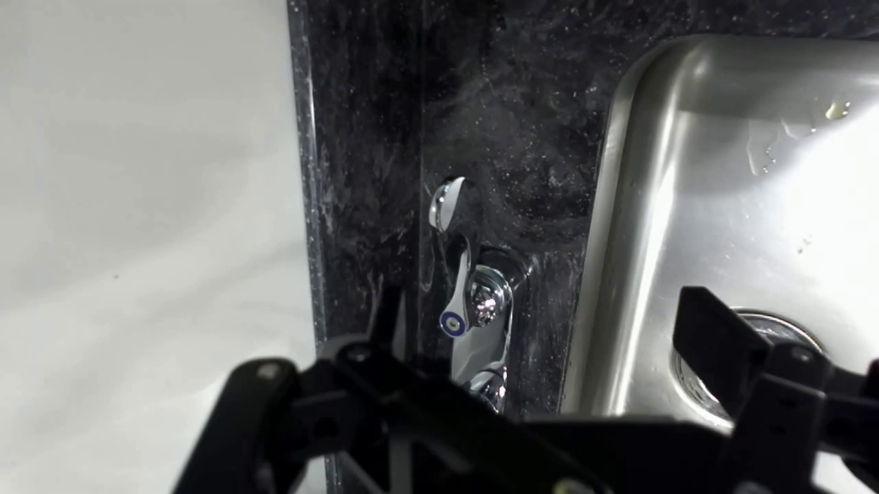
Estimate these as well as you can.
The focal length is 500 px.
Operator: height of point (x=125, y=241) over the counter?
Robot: 199 mm
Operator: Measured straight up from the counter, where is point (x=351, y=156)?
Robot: 76 mm
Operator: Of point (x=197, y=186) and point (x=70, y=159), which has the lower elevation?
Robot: point (x=197, y=186)
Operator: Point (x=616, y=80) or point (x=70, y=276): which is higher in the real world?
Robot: point (x=70, y=276)
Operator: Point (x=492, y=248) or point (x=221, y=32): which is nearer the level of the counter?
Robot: point (x=492, y=248)
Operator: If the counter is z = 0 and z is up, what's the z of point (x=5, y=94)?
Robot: 222 mm
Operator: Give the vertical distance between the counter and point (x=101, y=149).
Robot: 199 mm
